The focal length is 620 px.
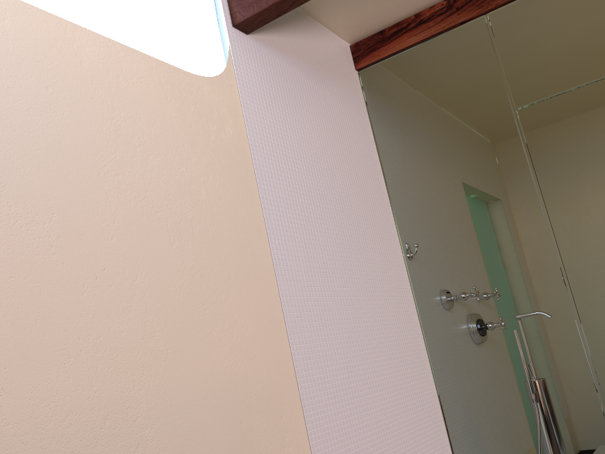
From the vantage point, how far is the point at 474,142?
2.82m

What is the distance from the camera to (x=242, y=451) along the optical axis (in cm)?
165

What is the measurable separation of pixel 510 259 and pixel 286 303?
3.77 ft

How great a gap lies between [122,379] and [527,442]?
187 centimetres

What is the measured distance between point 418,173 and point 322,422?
1396 mm

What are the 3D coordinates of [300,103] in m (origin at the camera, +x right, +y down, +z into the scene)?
(-0.01, -0.51, 2.57)

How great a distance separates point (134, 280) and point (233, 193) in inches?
21.9

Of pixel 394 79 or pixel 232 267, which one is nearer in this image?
pixel 232 267

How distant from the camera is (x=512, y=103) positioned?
14.7 feet

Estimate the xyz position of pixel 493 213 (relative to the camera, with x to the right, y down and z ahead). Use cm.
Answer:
(84, -6, 272)

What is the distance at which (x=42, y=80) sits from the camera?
1494mm

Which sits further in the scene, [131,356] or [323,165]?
[323,165]

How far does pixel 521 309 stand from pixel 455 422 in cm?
59

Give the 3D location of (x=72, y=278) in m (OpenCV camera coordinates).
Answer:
(-0.51, 0.11, 1.37)

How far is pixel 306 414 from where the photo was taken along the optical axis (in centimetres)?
193

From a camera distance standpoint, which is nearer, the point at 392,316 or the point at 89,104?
the point at 89,104

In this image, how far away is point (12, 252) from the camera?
127 centimetres

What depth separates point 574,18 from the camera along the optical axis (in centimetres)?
266

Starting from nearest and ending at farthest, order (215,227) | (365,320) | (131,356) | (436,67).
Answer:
(131,356) < (215,227) < (365,320) < (436,67)

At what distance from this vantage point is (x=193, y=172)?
6.05ft

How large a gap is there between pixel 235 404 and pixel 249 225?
58cm

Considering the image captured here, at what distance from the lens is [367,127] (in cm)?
309

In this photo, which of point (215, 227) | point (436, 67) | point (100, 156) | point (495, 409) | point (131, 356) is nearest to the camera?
point (131, 356)
